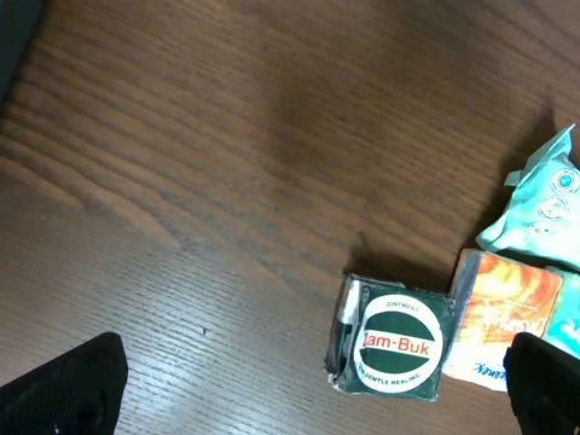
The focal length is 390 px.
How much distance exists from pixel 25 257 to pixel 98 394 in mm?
185

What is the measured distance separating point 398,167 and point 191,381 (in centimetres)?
18.1

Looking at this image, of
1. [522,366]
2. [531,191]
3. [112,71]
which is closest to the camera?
[522,366]

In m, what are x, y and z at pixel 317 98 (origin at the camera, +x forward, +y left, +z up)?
(0.235, -0.016, 0.071)

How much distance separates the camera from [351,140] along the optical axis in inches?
9.29

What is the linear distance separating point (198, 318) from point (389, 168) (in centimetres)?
14.7

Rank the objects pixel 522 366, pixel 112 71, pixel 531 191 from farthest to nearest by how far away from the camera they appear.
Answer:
pixel 112 71
pixel 531 191
pixel 522 366

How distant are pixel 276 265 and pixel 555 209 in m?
0.159

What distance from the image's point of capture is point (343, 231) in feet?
0.781

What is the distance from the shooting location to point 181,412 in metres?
0.240

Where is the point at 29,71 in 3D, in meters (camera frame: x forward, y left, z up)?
(0.230, 0.148, 0.083)

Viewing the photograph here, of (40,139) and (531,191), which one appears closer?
(531,191)

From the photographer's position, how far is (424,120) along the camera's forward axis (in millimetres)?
237

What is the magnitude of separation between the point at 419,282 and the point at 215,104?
0.164 metres

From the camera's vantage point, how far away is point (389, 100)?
0.236 m

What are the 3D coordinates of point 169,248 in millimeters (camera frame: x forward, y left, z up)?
(236, 71, -18)

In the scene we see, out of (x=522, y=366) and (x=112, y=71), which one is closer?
(x=522, y=366)

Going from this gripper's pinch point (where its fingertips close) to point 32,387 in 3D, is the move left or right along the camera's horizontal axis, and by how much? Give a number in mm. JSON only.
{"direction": "left", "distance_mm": 49}

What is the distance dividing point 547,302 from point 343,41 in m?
0.193

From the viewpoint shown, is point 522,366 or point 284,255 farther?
point 284,255

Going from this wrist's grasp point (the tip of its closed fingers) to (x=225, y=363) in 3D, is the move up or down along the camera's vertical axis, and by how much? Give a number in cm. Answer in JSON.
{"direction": "down", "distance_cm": 5.4}

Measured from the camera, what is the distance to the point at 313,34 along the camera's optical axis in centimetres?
23.3

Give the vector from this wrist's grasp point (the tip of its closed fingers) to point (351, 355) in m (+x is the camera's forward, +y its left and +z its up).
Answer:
(0.115, -0.029, -0.041)

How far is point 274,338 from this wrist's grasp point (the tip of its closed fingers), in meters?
0.151

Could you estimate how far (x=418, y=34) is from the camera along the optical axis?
234 millimetres

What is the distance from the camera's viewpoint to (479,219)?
0.240 metres

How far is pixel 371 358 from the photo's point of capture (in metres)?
0.210
